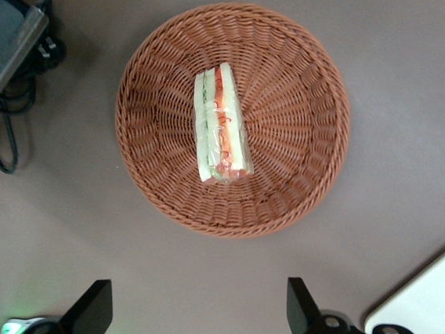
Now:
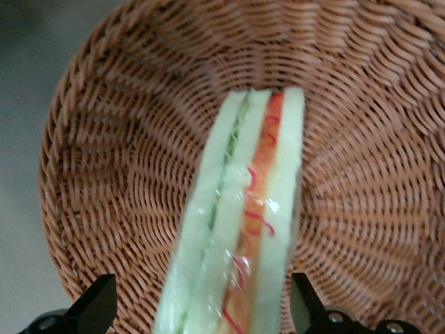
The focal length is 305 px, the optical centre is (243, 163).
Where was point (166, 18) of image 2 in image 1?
[157, 51]
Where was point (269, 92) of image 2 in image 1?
[214, 68]
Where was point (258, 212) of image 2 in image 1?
[223, 115]
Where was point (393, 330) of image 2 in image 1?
on the gripper
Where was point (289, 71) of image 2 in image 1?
[220, 56]
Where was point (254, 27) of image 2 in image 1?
[197, 41]
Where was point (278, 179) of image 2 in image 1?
[227, 101]
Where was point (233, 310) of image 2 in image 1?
[223, 147]
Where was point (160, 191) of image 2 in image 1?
[179, 138]
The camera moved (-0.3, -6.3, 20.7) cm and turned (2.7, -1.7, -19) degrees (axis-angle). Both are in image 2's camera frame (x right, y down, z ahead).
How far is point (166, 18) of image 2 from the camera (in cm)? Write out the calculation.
In image 1: (157, 51)
Lens distortion: small
Without the rotation = (157, 51) rotated by (-2.7, 1.7, 19) degrees = (206, 48)
Parallax in x = 206 - 166 = 40 px
Pixels from centre = 206 - 243 = -37 px
Depth = (focal length × move right - pixels from centre × move ahead) / parallax = (305 × (-0.3) - (-37) × 20.7) / 40 = (-91.5 - (-765.9)) / 40 = 674.4 / 40 = 16.9 cm
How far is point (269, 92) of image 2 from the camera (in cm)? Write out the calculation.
In image 1: (214, 68)
Lens distortion: small
Without the rotation = (214, 68) rotated by (-2.7, 1.7, 19) degrees = (253, 81)
Parallax in x = 253 - 269 = -16 px
Pixels from centre = 253 - 243 = 10 px
Depth = (focal length × move right - pixels from centre × move ahead) / parallax = (305 × (-0.3) - 10 × 20.7) / (-16) = (-91.5 - 207) / (-16) = -298.5 / (-16) = 18.7 cm
